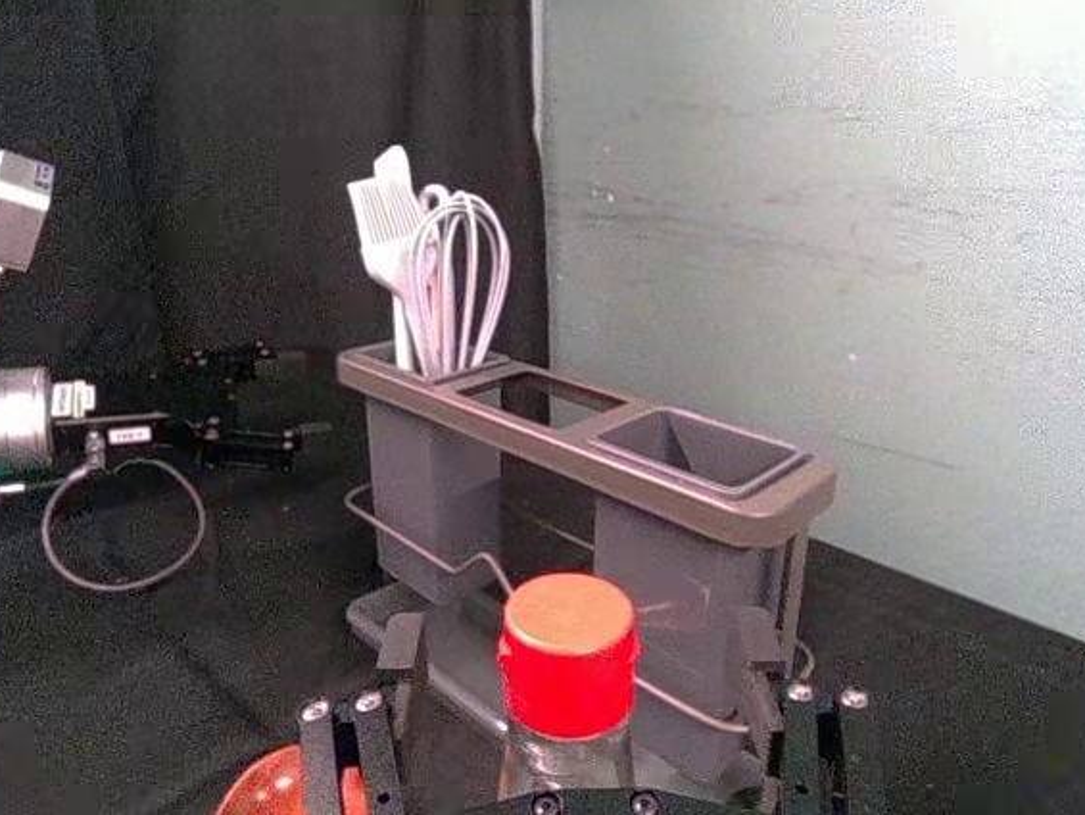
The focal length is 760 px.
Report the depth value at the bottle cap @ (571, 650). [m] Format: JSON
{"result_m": 0.15}
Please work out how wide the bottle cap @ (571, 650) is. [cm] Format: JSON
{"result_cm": 3}
